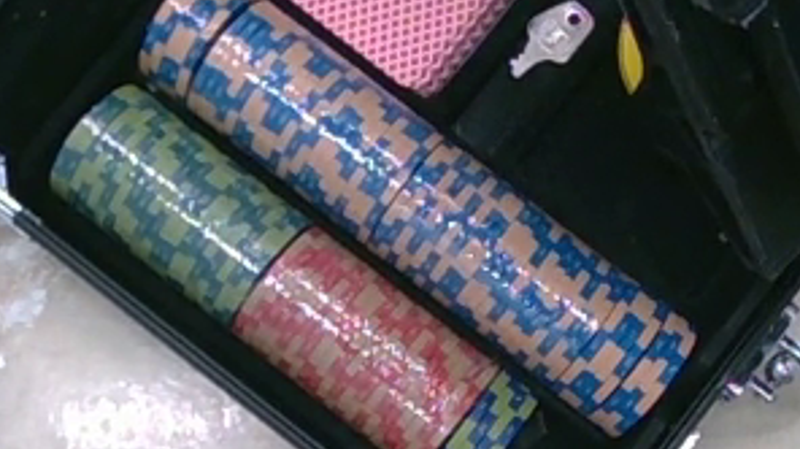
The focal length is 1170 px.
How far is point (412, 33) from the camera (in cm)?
34.4
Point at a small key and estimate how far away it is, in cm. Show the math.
Pixel: (563, 28)
Edge pixels: (514, 77), (583, 8)
Size in pixels = √((583 - 514)² + (77 - 8)²) = 98 px
Actual size ≈ 3.2 cm
Depth = focal length · actual size / size in pixels = 1170 · 3.2 / 98 = 38.2 cm
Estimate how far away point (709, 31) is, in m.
0.24
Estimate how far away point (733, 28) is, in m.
0.24
